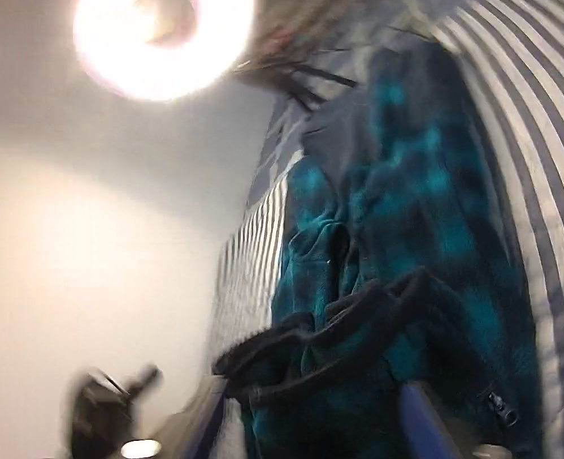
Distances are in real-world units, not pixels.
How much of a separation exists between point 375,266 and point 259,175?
628 mm

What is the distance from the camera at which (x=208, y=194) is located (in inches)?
31.96

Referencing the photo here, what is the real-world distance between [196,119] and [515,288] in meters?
0.878

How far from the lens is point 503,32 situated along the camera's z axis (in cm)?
26.0

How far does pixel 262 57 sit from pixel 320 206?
283 millimetres

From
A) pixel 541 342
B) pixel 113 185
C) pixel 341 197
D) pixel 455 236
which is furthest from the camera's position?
pixel 113 185

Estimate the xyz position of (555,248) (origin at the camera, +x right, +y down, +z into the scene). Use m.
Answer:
(0.160, 0.004, 0.159)

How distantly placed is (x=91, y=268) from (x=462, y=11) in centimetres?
73.3

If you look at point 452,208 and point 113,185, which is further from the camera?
point 113,185

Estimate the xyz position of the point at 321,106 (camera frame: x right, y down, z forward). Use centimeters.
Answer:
(5.8, -19.3, 51.6)

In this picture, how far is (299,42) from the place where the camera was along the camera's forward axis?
95.2 cm

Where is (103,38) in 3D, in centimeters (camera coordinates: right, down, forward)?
(-28.4, -31.2, 44.0)

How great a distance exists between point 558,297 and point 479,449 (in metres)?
0.137

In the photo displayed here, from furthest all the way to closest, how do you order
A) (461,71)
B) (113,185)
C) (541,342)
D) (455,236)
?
1. (113,185)
2. (461,71)
3. (455,236)
4. (541,342)

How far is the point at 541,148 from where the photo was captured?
191mm

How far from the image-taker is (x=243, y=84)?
3.446ft

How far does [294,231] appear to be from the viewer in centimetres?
43.0

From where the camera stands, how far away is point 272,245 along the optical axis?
0.560 meters

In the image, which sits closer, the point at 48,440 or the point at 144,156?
the point at 48,440

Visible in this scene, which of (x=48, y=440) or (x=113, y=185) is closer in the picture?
(x=48, y=440)

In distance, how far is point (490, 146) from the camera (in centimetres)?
23.6

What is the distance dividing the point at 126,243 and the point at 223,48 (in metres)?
0.413

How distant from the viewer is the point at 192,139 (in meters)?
0.857
